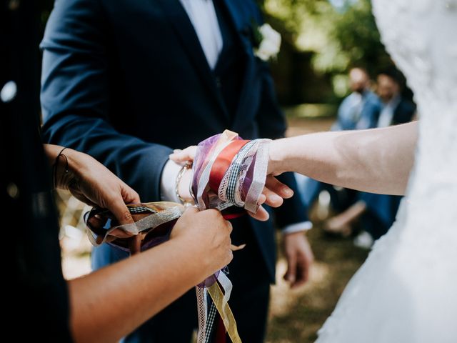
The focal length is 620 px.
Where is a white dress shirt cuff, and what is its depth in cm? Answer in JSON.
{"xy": [169, 182], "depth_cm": 110.9}
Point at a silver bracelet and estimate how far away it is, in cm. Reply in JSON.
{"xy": [178, 181], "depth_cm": 109.2}
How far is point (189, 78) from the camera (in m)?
1.190
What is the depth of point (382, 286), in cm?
80.6
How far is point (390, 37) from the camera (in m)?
0.817
